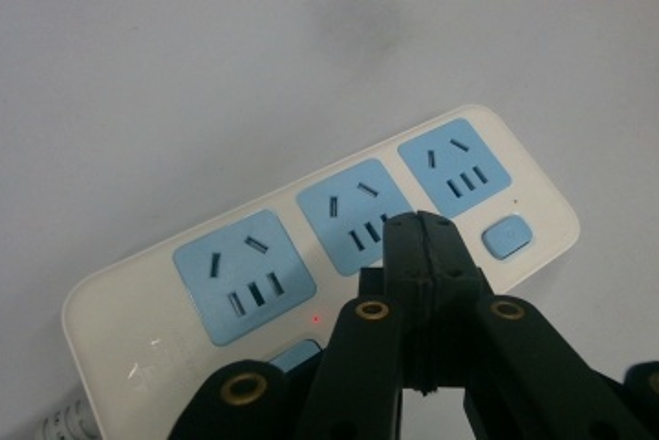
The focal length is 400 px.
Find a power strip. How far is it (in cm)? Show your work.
Location: (237, 288)
Endpoints: (81, 372), (542, 174)
Span in the image = √((542 - 81)² + (372 - 174)²) = 502 px
Actual span ≈ 16.6 cm
Depth = focal length × actual span / span in the image = 400 × 16.6 / 502 = 13.2 cm
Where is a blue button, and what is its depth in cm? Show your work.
Location: (506, 235)
Endpoints: (498, 222), (515, 250)
Span in the image = √((515 - 498)² + (250 - 222)²) = 33 px
Actual span ≈ 1.2 cm
Depth = focal length × actual span / span in the image = 400 × 1.2 / 33 = 14.5 cm
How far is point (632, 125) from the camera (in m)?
0.216
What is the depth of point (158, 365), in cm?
11.1
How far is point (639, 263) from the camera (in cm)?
18.3
